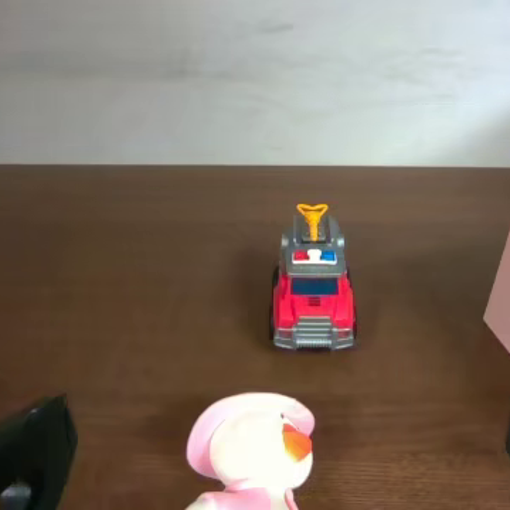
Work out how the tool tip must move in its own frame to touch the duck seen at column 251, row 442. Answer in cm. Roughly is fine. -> 2 centimetres left, 11 centimetres down, 9 centimetres forward
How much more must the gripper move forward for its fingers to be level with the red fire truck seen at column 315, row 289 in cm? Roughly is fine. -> 21 centimetres
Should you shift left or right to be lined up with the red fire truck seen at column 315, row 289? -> right
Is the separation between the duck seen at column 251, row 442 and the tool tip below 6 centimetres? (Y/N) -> N
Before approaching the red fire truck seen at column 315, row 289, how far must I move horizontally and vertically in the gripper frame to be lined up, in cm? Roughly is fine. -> 1 centimetre to the right / 9 centimetres down
